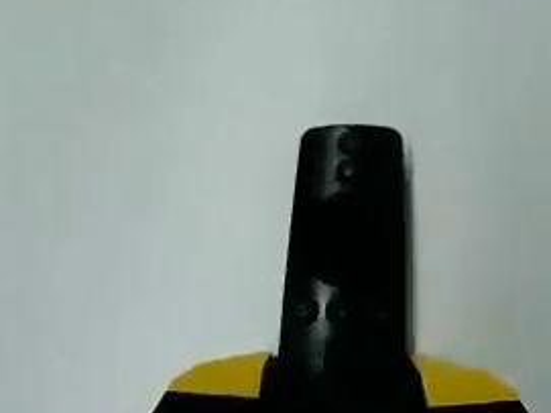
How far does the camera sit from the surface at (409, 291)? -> About 13.7 centimeters
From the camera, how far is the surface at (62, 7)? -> About 24.2 centimeters
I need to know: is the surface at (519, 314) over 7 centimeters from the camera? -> Yes
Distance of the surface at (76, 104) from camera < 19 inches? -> Yes
